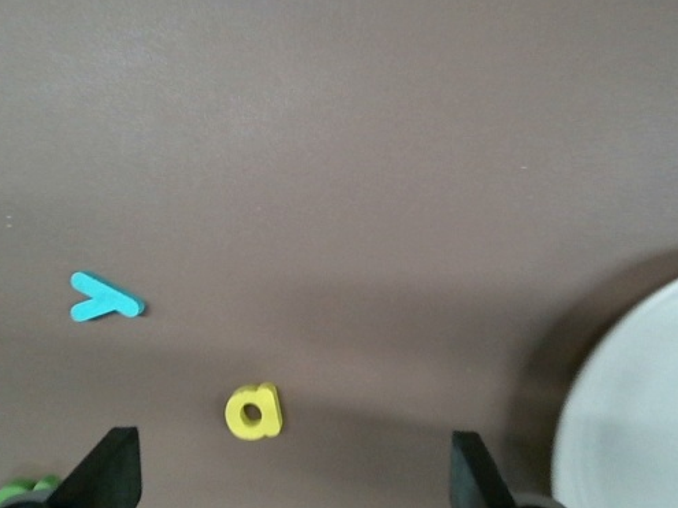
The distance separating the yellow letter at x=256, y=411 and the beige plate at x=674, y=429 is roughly 19.8 centimetres.
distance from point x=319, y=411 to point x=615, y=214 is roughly 16.7 centimetres
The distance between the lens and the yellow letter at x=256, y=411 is 25.9 centimetres.
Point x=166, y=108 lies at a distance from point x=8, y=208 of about 9.1 centimetres.
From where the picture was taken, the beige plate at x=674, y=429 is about 24.9 centimetres away.
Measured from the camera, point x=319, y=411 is 25.8 centimetres away.
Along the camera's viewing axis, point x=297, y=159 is 24.5 centimetres out.
